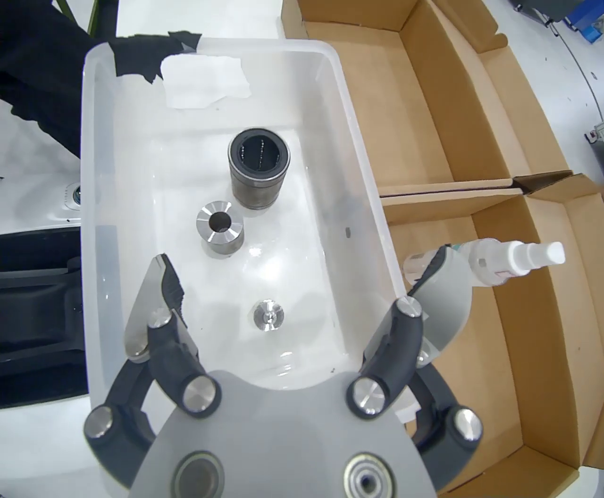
point x=438, y=364 depth:
0.24 metres
point x=71, y=244 compared to point x=124, y=105, nearer:
point x=124, y=105
nearest pick (point x=310, y=178, point x=206, y=105):
point x=206, y=105
farther from viewpoint point x=162, y=323 vs point x=295, y=269:
point x=295, y=269
Distance (point x=162, y=323, point x=438, y=364):
0.29 metres
